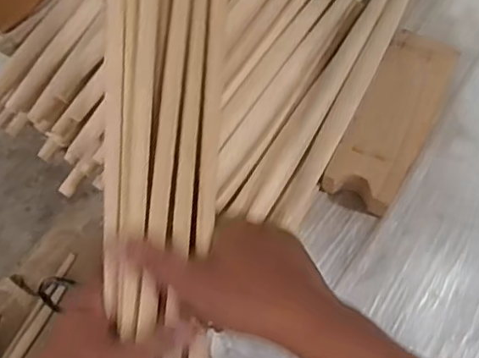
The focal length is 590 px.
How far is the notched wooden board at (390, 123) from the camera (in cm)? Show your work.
Endpoints: (447, 44), (363, 209)
Actual size ~ 21.6 cm
Apparent size = sqrt((447 - 363)**2 + (209 - 44)**2) = 185 px
Distance = focal length * actual size / apparent size = 590 * 21.6 / 185 = 68.9 cm
